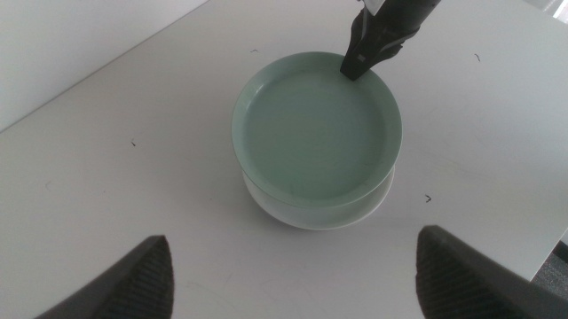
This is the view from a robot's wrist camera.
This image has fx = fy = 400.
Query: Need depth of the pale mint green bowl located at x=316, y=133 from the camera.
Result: 44.4 cm.
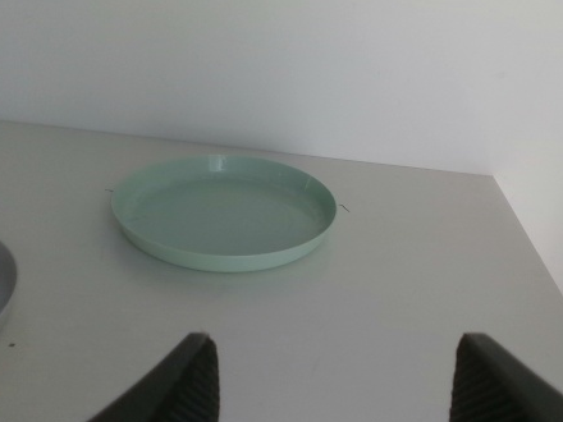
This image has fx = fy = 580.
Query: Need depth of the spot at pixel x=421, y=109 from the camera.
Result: 61.1 cm.
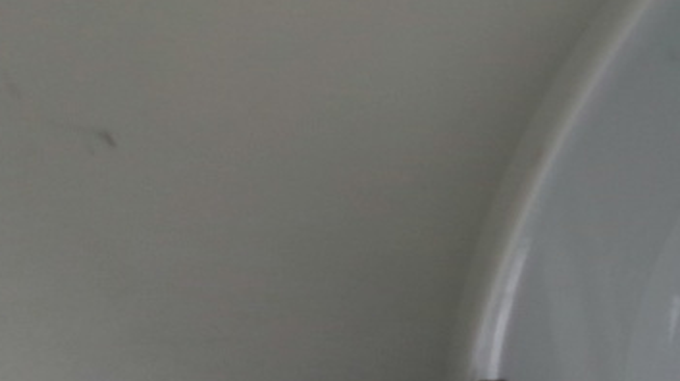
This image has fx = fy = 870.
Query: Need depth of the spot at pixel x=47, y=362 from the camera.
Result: 12.0 cm.
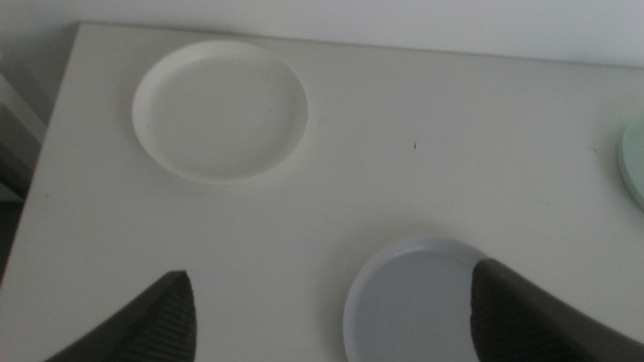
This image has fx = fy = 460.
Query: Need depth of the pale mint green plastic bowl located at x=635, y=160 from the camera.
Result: 57.9 cm.
